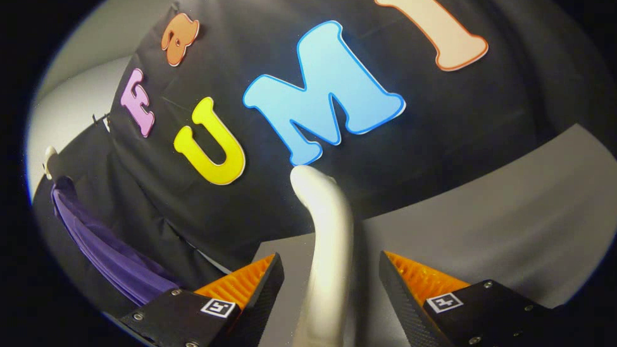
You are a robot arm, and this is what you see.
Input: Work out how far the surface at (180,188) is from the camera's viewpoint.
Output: 82 centimetres
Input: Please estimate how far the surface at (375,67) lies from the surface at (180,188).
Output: 92 centimetres
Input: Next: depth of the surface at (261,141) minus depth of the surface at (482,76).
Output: 31 centimetres
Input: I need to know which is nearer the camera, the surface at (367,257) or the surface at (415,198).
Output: the surface at (367,257)
